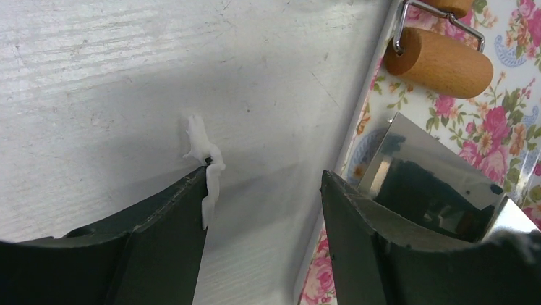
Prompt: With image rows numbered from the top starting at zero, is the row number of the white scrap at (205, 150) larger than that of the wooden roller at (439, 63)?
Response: yes

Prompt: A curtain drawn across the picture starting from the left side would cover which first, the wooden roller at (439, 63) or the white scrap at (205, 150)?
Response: the white scrap

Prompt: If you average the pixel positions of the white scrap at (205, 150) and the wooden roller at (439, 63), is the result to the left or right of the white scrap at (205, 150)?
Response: right

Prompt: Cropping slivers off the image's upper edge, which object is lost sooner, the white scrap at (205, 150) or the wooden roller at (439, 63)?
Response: the wooden roller

